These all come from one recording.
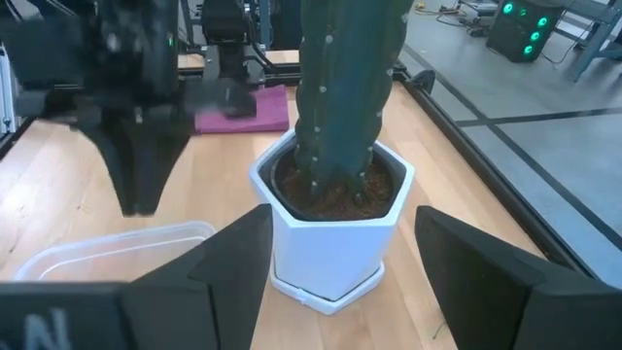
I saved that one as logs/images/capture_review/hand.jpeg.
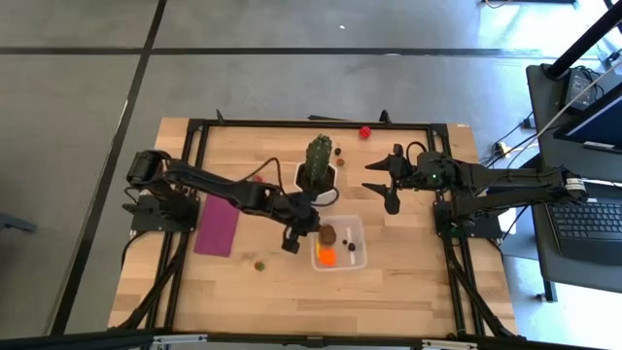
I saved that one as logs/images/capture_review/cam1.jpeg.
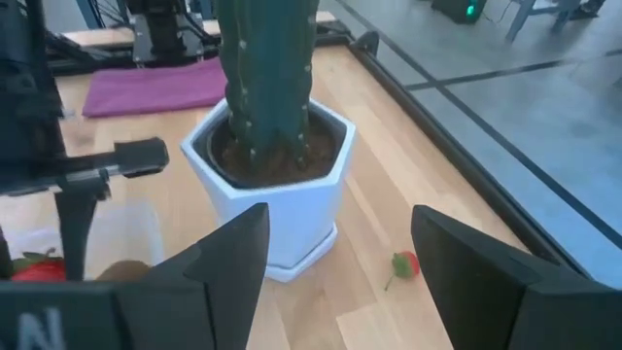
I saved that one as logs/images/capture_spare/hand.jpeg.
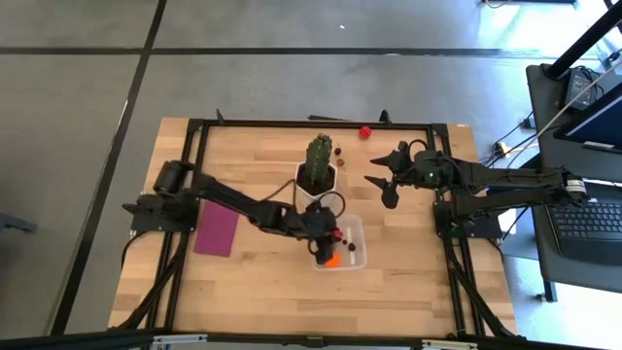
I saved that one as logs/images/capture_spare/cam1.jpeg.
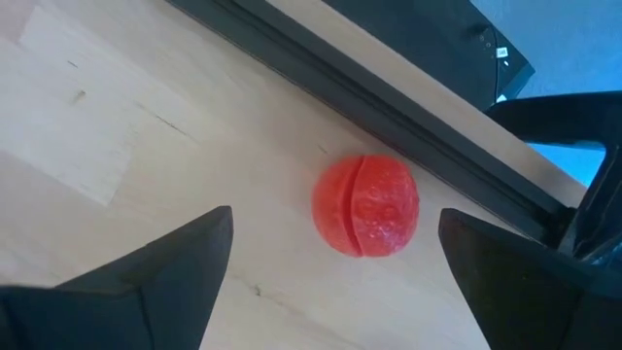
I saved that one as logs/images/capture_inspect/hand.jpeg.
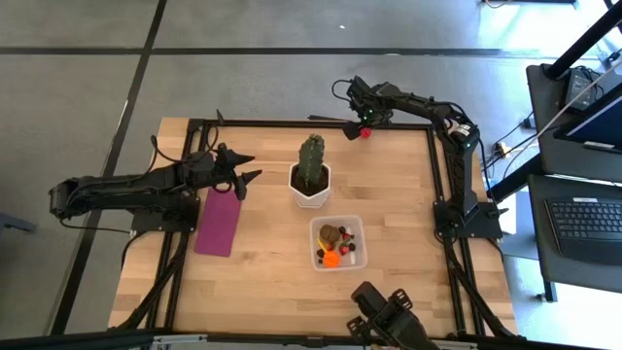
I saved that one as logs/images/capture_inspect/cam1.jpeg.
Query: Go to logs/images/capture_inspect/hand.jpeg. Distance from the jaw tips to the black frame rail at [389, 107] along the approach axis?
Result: approx. 35 mm
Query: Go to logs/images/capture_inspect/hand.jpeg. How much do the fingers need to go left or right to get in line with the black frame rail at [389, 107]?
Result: right by 21 mm
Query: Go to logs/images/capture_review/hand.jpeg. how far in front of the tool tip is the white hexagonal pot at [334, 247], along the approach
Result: approx. 119 mm
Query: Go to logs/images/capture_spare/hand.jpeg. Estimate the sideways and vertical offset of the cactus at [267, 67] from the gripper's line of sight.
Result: left by 37 mm, up by 50 mm
